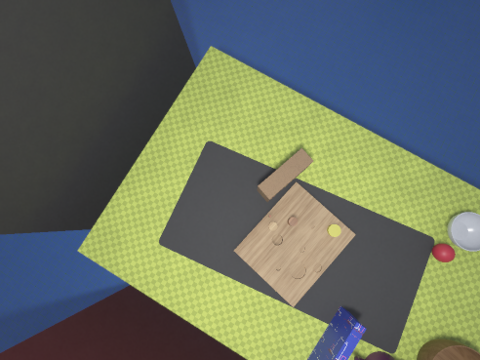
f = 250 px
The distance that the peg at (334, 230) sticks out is 0.011 m.
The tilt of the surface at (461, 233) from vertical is 89 deg.
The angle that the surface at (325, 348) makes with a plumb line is 0 deg.
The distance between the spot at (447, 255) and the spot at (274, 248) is 0.352 m.
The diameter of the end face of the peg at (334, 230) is 0.027 m.
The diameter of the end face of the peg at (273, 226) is 0.019 m.
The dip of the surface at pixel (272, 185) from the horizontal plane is 0 deg.
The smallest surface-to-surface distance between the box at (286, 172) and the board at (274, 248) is 0.008 m.
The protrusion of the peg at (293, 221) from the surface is 0.022 m.
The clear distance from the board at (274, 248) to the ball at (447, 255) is 0.164 m.
